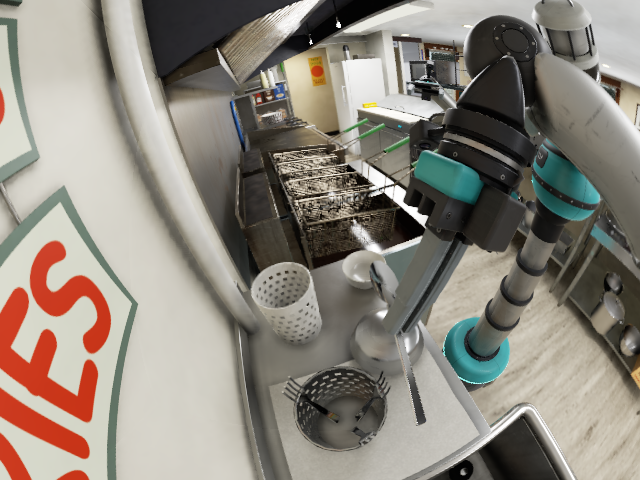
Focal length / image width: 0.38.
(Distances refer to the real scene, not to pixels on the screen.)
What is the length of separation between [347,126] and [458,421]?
417.0 centimetres

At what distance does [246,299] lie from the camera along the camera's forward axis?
1.886ft

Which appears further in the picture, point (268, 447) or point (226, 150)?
point (226, 150)

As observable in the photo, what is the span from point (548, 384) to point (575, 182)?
1444mm

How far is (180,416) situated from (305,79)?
5642 millimetres

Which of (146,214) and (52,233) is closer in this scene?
(52,233)

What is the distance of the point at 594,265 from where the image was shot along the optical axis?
3.809 ft

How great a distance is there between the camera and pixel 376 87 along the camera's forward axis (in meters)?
3.33

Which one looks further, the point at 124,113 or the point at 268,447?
the point at 268,447

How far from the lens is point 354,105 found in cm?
343.1

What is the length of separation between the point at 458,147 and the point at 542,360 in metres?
1.81

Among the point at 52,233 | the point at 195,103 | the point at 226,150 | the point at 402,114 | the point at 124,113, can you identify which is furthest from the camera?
the point at 402,114

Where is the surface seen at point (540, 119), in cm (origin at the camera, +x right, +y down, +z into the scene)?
(14.1, -7.7, 9.6)

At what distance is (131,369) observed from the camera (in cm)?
14.2

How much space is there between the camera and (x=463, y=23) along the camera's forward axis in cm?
185.1

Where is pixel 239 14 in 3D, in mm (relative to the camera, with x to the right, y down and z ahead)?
(-156, -438, 308)

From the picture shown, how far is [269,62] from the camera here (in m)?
2.45

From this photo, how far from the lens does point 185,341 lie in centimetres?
25.8

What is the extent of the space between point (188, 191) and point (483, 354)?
47.87 inches

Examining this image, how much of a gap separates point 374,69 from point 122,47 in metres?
4.04

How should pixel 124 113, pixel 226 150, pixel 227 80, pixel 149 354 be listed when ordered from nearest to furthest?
pixel 149 354, pixel 124 113, pixel 227 80, pixel 226 150

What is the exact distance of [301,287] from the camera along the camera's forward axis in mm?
491

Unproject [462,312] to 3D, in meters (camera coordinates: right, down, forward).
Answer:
(0.995, 0.506, 1.445)
